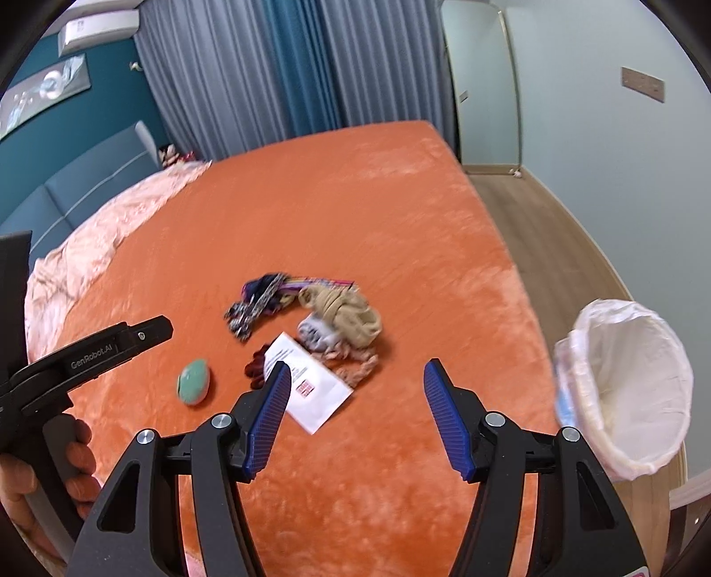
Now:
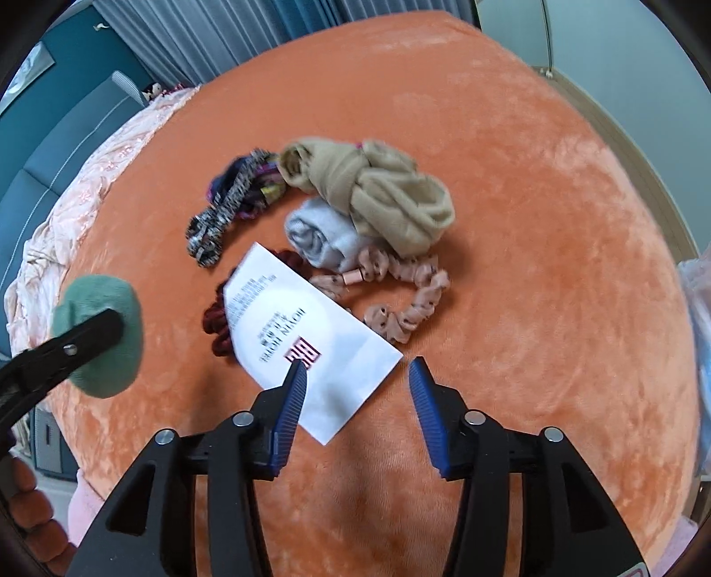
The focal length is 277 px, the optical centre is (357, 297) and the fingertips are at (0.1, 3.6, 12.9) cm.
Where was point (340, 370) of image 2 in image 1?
[321, 396]
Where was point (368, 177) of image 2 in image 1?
[342, 309]
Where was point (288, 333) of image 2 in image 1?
[298, 378]
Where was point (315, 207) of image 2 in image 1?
[315, 319]
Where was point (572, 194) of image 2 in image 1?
[461, 311]
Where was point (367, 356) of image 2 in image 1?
[336, 391]
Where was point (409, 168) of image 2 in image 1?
[362, 305]
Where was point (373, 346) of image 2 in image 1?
[339, 387]
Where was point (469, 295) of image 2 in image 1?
[389, 367]
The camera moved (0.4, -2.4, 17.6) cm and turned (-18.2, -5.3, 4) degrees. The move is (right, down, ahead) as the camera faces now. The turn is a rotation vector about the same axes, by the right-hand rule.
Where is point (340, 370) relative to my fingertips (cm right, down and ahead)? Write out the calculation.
Same point in image 1: (321, 396)
Lens distortion: too large to triangulate
Depth by eye ≈ 14.3 cm
Right of the camera = (x − centre x) × depth ÷ focal length = (340 − 357) × 14.3 ÷ 277 = -0.9 cm
Down from the camera = (y − centre y) × depth ÷ focal length = (370 − 297) × 14.3 ÷ 277 = 3.8 cm
From the fingertips = (right, down, depth) − fingertips = (-0.9, 3.8, 14.3) − (0.1, 3.6, 12.9) = (-1.0, 0.2, 1.4) cm
Is that point where the fingertips would close? maybe
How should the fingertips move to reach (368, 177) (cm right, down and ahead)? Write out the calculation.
Same point in image 1: (342, 309)
Lens distortion: too large to triangulate
Depth by eye ≈ 13.4 cm
Right of the camera ≈ 0.6 cm
Down from the camera ≈ -6.3 cm
From the fingertips = (right, down, depth) − fingertips = (0.6, -6.3, 13.4) − (0.1, 3.6, 12.9) = (0.5, -9.9, 0.5) cm
Is that point where the fingertips would close? no
